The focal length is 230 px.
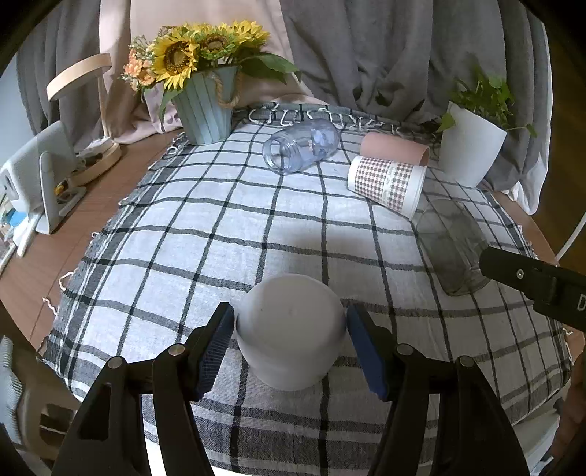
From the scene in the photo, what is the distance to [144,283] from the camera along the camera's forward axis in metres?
0.187

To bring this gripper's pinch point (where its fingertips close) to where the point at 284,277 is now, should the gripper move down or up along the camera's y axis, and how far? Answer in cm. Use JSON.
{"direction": "up", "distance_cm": 1.8}

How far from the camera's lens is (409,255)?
8.66 inches

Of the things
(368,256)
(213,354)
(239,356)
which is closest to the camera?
(213,354)

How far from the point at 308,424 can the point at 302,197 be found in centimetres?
24.4

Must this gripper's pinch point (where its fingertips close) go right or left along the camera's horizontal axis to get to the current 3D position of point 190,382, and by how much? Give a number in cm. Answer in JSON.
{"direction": "left", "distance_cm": 3.3}

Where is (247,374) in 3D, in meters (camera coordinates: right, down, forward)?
(-0.031, 0.091, 0.142)

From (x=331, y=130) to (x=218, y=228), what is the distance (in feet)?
0.750

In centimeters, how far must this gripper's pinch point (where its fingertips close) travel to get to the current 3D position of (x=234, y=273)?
8.8

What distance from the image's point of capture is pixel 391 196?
24.0 centimetres

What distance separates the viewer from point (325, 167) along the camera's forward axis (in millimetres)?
334

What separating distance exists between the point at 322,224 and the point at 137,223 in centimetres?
23.5

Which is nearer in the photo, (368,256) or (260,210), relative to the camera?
(368,256)

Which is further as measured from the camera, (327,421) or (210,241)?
(210,241)

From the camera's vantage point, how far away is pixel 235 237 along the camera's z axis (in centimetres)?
23.1

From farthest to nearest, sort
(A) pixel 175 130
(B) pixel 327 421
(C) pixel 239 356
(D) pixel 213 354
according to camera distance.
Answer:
(A) pixel 175 130, (C) pixel 239 356, (B) pixel 327 421, (D) pixel 213 354

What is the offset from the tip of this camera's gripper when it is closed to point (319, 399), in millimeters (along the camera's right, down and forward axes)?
(21, 71, 0)

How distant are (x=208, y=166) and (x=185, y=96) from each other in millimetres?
153

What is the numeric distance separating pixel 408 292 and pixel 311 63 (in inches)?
21.44

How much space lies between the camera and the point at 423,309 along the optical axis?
0.579 feet

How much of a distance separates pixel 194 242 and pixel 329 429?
21.4cm

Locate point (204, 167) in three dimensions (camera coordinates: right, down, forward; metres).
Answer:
(-0.140, -0.133, 0.333)

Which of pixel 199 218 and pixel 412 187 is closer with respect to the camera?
pixel 412 187

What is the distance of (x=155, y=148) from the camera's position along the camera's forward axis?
0.429 m

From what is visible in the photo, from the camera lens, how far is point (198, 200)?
271 mm

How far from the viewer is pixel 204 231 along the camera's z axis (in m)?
0.236

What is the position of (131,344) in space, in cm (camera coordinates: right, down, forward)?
(-13.8, 8.3, 14.6)
